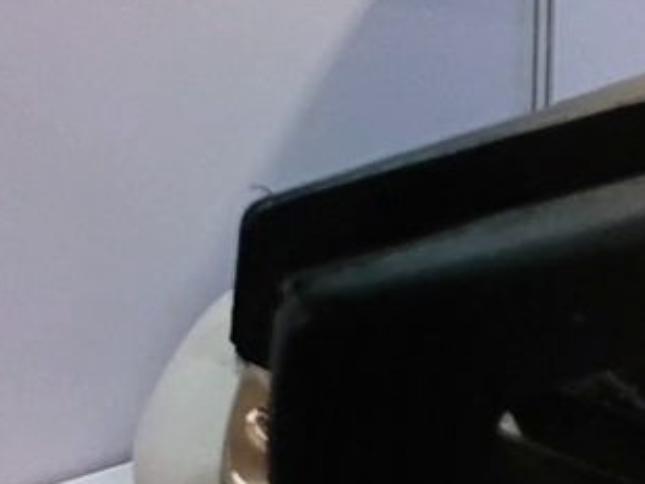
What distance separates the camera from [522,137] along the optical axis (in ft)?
0.22

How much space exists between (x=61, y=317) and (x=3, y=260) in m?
0.08

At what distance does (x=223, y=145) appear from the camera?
72.3 centimetres

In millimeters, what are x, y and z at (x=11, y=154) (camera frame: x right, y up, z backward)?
(-275, 78, -589)

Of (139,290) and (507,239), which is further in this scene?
(139,290)

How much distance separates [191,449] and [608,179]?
1.94 inches

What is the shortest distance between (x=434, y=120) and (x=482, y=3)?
0.19 m

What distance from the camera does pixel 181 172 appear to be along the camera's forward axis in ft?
2.30

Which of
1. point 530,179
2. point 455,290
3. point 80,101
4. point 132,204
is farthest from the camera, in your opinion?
point 132,204

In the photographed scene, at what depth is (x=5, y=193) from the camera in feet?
1.94

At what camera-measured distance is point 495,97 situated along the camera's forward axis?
3.210 feet

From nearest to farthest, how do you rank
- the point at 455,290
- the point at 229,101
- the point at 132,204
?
the point at 455,290 → the point at 132,204 → the point at 229,101

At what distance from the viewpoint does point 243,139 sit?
73.9 centimetres

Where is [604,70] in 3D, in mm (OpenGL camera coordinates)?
(397, 248, -942)

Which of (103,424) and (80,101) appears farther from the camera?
(103,424)

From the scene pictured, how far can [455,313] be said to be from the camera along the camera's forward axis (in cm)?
4.2

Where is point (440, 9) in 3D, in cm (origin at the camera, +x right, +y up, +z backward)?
(14.8, 30.1, -88.1)

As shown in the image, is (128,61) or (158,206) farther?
(158,206)

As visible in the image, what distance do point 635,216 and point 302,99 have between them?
0.75 m

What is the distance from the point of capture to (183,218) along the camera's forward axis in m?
0.71

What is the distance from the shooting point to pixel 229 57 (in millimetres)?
708

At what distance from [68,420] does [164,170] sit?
263 millimetres

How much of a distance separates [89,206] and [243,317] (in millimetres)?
618
